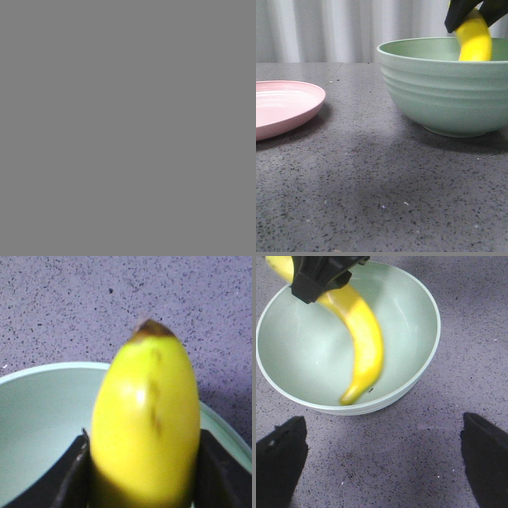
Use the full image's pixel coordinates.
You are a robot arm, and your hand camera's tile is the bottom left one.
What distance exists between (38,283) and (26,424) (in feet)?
0.508

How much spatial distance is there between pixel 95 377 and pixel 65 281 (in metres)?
0.163

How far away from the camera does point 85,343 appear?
0.264 metres

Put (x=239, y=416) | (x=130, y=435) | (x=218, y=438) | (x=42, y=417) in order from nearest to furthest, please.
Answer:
1. (x=130, y=435)
2. (x=218, y=438)
3. (x=42, y=417)
4. (x=239, y=416)

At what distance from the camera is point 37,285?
28.8cm

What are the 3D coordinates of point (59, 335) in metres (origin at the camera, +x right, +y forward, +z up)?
(-0.058, 0.269, 0.041)

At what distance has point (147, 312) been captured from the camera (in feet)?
0.870

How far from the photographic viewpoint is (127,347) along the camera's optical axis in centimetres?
9.7

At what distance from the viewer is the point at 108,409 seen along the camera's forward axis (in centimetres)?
9.3

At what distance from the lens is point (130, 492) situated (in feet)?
0.297

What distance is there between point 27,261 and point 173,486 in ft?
0.909

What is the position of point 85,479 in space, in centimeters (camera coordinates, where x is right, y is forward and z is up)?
(-1.3, 9.8, -3.1)

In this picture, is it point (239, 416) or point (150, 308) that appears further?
point (150, 308)

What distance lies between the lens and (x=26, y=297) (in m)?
0.286

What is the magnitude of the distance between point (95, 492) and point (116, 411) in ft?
0.092

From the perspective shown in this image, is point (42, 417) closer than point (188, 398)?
No

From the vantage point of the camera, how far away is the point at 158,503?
91 mm
